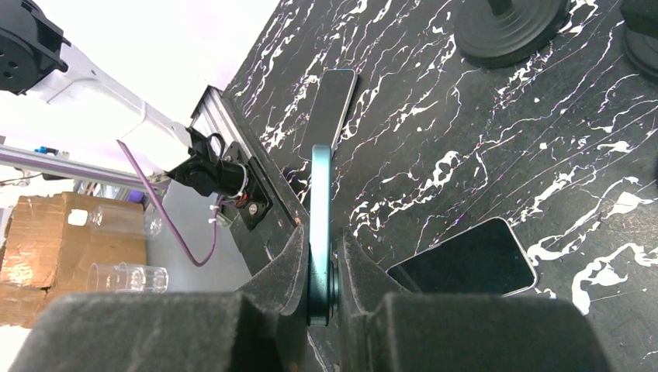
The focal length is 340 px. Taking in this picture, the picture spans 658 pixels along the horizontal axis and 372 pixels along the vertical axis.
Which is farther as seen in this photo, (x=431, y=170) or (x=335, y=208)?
(x=335, y=208)

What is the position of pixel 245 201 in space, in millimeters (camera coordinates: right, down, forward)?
(-151, 22, 607)

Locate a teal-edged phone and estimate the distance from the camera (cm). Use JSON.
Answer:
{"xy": [320, 186], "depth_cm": 12.5}

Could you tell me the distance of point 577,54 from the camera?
1.033ft

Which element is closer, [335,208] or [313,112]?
[335,208]

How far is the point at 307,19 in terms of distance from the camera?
2.024 feet

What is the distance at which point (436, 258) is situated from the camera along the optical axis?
14.01 inches

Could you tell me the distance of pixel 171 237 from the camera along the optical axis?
31.29 inches

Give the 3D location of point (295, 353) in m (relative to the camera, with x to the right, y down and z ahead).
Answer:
(-0.007, 0.035, 0.070)

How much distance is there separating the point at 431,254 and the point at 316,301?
27.9cm

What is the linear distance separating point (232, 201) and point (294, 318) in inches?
23.65

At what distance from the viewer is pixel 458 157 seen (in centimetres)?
37.0

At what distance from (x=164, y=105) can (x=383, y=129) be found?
591mm

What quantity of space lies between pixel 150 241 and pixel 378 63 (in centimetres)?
73.6

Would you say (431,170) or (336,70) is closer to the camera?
(431,170)

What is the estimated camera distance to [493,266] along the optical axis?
317 mm

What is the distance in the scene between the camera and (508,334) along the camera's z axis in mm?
31

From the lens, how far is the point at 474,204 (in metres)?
0.348
